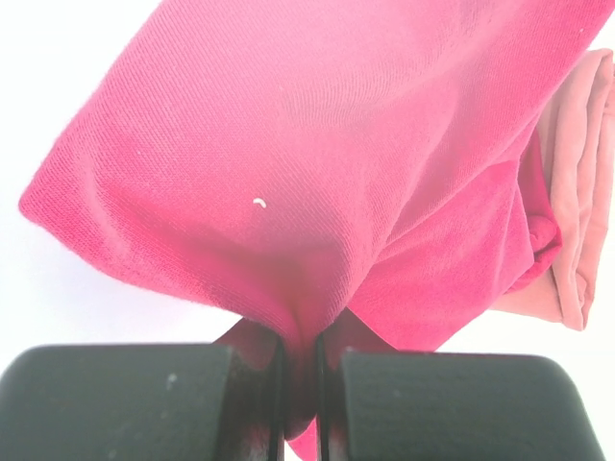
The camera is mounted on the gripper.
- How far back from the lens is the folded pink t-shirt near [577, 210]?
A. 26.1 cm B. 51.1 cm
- A
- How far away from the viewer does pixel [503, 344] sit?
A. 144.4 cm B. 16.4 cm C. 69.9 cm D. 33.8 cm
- D
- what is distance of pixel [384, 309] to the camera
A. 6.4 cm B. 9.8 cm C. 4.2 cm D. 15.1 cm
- D
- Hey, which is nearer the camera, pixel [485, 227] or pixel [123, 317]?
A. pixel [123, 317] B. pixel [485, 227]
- B
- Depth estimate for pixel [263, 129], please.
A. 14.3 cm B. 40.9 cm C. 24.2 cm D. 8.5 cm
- D
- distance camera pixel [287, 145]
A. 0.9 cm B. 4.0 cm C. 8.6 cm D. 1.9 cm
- C
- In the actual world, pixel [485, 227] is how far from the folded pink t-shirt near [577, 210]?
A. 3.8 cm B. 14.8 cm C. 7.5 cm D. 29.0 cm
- B
